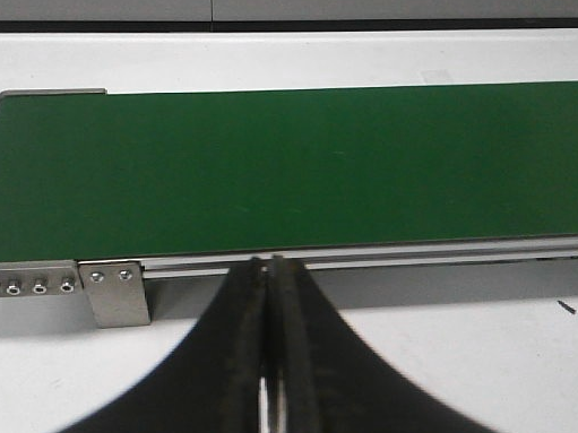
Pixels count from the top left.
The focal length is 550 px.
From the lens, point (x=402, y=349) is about 0.367m away.
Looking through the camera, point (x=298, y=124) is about 0.395m away.
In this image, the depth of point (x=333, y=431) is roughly 0.064m.
